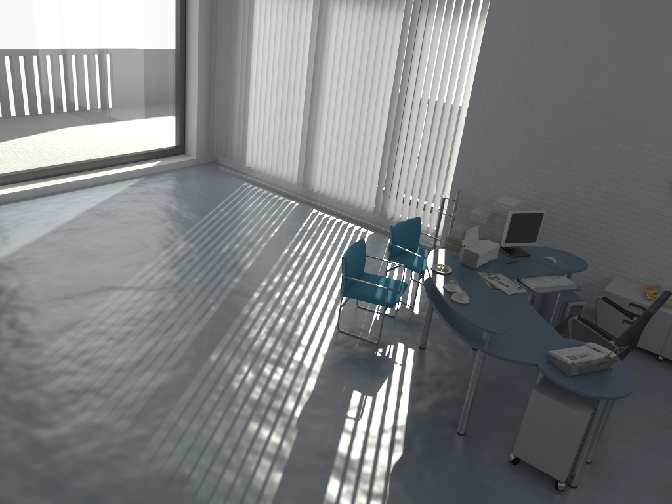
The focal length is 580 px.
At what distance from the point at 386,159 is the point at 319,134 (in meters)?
1.01

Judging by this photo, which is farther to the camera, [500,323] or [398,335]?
[398,335]

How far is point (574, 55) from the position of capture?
17.9 ft

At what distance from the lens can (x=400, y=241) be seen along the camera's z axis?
5.78m

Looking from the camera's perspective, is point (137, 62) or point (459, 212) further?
point (137, 62)

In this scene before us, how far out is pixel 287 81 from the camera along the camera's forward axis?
7.80 meters

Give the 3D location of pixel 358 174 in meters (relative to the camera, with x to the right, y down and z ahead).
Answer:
(0.29, -1.01, 7.56)

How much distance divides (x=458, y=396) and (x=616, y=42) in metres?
3.46

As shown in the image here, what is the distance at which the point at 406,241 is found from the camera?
19.3ft

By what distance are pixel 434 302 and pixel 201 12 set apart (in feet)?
19.6

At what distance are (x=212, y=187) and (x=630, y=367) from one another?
18.4 feet

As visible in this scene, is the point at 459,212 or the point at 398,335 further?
the point at 459,212

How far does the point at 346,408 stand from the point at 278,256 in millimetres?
2525

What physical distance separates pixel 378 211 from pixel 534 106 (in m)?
2.40

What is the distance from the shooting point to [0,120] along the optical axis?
6807 mm

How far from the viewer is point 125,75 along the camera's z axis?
25.9 feet

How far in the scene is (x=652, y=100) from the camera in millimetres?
5177

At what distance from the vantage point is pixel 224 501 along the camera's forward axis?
3338mm

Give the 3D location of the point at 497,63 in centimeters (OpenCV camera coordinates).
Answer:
(165, -192, 592)

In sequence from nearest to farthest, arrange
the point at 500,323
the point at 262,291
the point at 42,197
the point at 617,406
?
1. the point at 500,323
2. the point at 617,406
3. the point at 262,291
4. the point at 42,197

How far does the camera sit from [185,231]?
21.9 ft

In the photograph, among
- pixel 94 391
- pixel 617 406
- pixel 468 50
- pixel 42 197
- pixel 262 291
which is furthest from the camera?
pixel 42 197

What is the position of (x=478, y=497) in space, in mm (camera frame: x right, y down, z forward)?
(875, 1513, 3583)
